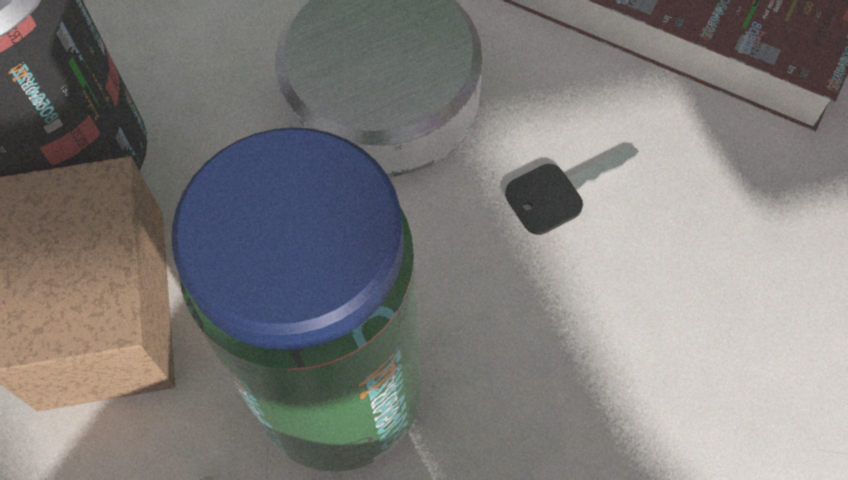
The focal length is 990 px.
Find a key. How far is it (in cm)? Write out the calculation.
Pixel: (556, 192)
Edge pixels: (515, 213), (638, 152)
Size in the image = √((638 − 515)² + (213 − 152)²) = 137 px
Actual size ≈ 6.0 cm
Depth = focal length × actual size / size in the image = 990 × 6.0 / 137 = 43.4 cm
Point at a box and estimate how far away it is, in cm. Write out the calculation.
Pixel: (83, 286)
Edge pixels: (72, 165), (89, 402)
Size in the image = √((89 − 72)² + (402 − 165)²) = 238 px
Actual size ≈ 8.8 cm
Depth = focal length × actual size / size in the image = 990 × 8.8 / 238 = 36.6 cm
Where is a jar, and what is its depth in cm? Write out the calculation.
Pixel: (305, 291)
Edge pixels: (207, 339), (413, 259)
Size in the image = √((413 − 207)² + (339 − 259)²) = 221 px
Actual size ≈ 5.7 cm
Depth = focal length × actual size / size in the image = 990 × 5.7 / 221 = 25.5 cm
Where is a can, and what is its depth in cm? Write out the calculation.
Pixel: (383, 76)
Edge pixels: (279, 89), (480, 89)
Size in the image = 480 − 279 = 201 px
Actual size ≈ 8.1 cm
Depth = focal length × actual size / size in the image = 990 × 8.1 / 201 = 39.9 cm
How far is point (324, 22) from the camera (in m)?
0.408
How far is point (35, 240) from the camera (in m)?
0.352
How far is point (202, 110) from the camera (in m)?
0.432
